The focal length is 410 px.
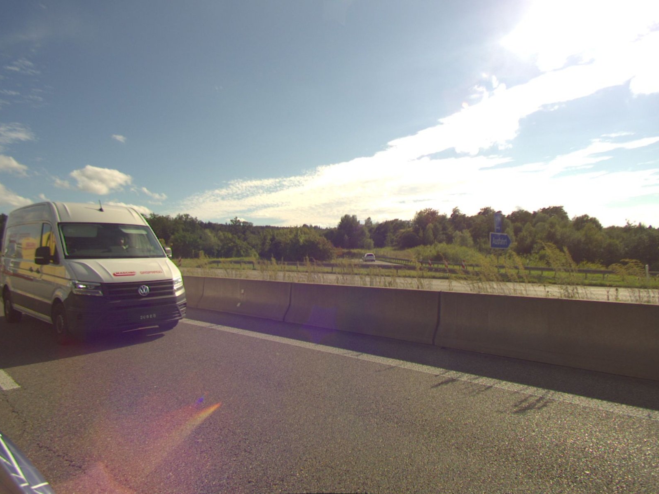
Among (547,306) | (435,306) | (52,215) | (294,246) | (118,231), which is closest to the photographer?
(547,306)

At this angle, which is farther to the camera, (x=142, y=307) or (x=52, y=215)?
(x=52, y=215)

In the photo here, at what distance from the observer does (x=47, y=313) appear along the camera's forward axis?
738 centimetres

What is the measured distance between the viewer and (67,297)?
7376mm

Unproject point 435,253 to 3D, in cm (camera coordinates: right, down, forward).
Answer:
(1569, 88, 6044)

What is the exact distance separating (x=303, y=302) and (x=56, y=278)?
15.0ft

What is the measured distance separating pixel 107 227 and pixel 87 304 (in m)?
2.34

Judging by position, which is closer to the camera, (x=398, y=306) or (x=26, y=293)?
(x=398, y=306)

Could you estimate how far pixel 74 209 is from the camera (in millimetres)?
9343

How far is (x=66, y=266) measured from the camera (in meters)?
7.66

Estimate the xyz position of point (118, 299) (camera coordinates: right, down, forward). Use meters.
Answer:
(-3.99, 0.96, 7.81)

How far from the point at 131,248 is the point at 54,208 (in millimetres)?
1771

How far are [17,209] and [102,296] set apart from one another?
3722mm

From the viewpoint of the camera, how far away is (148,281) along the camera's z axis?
8.60m

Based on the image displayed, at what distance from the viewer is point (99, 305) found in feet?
25.0

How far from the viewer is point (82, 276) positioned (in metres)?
7.53

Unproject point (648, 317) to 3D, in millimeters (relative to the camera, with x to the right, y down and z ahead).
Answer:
(3770, 806, 4840)

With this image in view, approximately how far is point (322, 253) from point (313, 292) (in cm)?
4457

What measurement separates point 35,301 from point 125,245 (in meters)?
1.96

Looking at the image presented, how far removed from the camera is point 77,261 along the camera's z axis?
26.1ft

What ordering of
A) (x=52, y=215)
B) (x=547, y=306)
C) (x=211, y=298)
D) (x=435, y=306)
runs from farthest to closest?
1. (x=211, y=298)
2. (x=52, y=215)
3. (x=435, y=306)
4. (x=547, y=306)

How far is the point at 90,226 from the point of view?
8988 millimetres

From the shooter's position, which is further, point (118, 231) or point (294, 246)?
point (294, 246)
